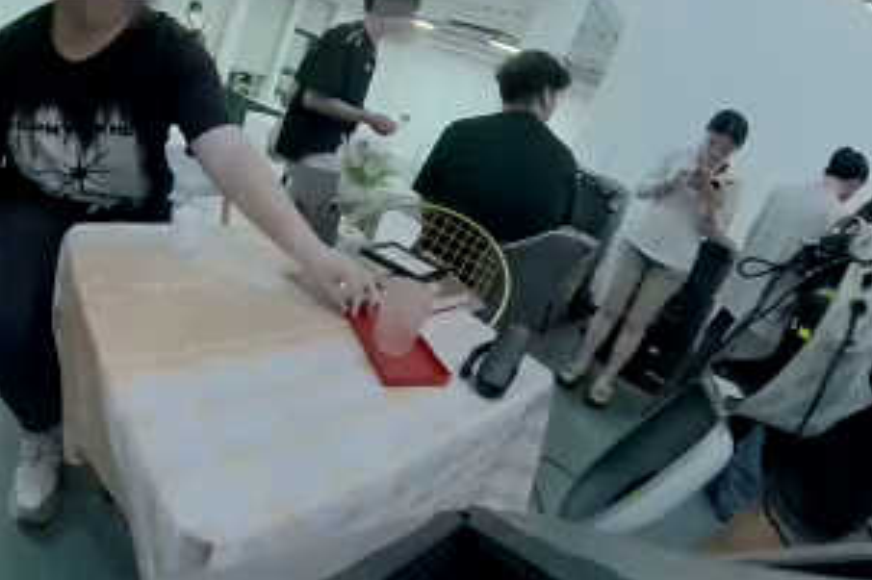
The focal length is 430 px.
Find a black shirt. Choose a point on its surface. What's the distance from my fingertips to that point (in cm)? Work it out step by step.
Where the fingertips would meet: pixel (490, 503), depth: about 11.0 cm
Black shirt: pixel (498, 168), depth: about 129.4 cm
Forward = object depth - fingertip depth = 129.4 - 11.0 = 118.4 cm
Right of the fingertips: about 10.5 cm
Down from the fingertips: about -46.5 cm
Total distance = sqrt(forward^2 + right^2 + down^2) = sqrt(118.4^2 + 10.5^2 + (-46.5)^2) = 127.6 cm
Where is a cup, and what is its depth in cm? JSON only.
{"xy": [408, 304], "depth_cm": 60.7}
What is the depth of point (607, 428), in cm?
198.4
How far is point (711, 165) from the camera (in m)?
1.733
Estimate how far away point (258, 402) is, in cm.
42.9
